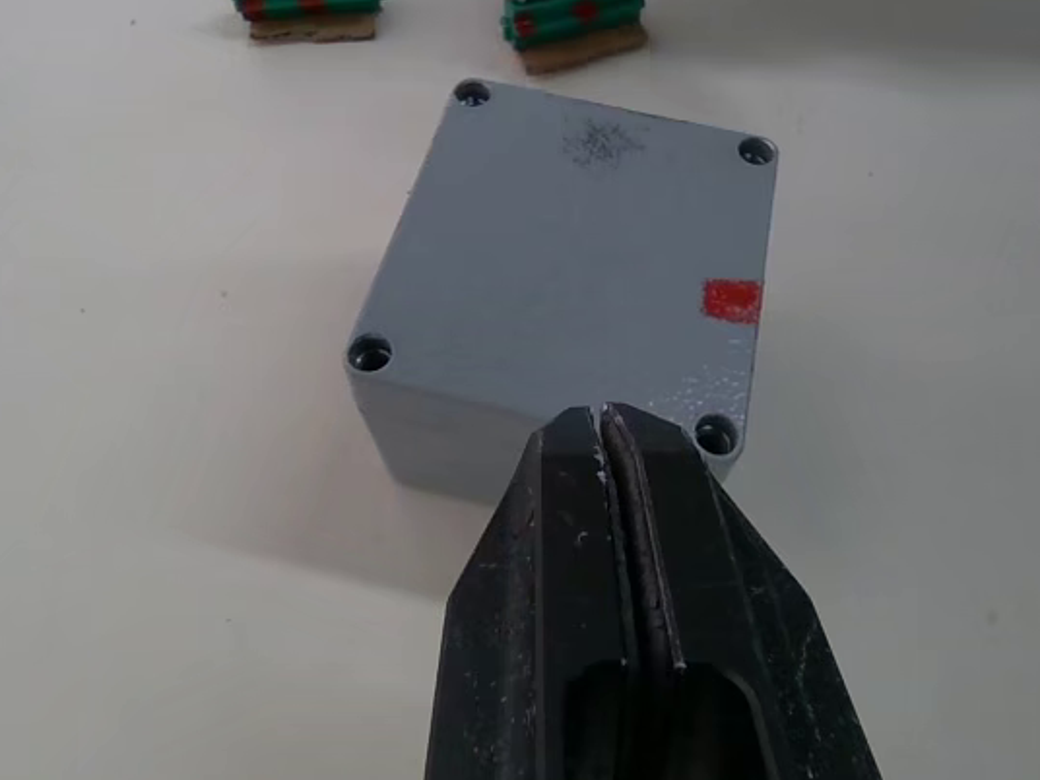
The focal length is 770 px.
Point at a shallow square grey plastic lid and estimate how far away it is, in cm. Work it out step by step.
Pixel: (575, 235)
Endpoints: (378, 271), (755, 334)
Span in pixels = √((755 − 378)² + (334 − 271)²) = 382 px
Actual span ≈ 6.9 cm
Depth = focal length × actual span ÷ span in pixels = 770 × 6.9 ÷ 382 = 13.9 cm
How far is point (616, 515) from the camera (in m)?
0.072
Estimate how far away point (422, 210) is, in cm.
14.5
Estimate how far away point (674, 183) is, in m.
0.151
